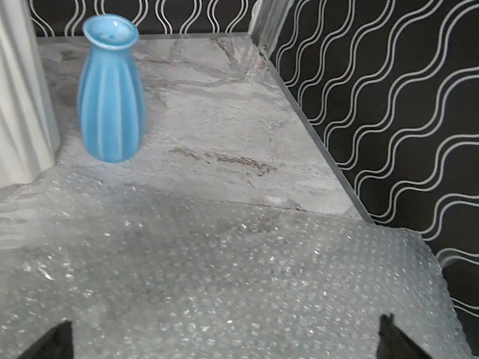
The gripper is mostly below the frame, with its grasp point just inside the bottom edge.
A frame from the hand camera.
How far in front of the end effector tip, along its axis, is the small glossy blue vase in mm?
190 millimetres
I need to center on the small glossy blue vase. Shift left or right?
left
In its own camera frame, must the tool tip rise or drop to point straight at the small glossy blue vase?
up
